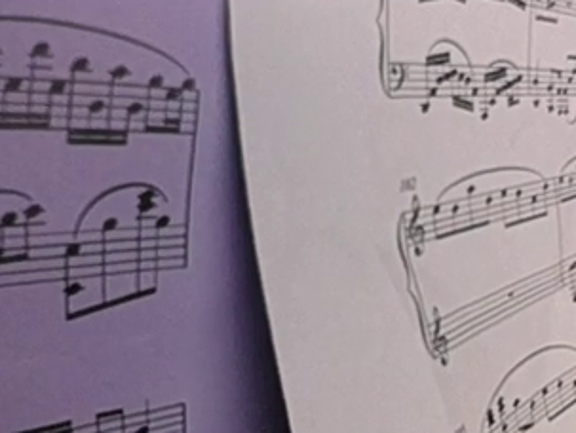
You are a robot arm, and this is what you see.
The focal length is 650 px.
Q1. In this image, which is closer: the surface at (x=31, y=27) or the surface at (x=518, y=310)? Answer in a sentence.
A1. The closer one is the surface at (x=31, y=27).

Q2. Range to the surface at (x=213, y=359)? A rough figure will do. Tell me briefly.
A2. Close to 9 centimetres.

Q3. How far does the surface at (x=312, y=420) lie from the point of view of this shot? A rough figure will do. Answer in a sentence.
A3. It's about 10 centimetres away.

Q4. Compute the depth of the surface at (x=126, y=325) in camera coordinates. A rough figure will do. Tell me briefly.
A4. 9 centimetres, roughly.

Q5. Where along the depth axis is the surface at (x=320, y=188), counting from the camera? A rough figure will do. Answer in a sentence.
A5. The camera is 10 centimetres from the surface at (x=320, y=188).

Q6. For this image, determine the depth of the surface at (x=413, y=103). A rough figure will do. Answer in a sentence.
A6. I'd estimate 11 centimetres.

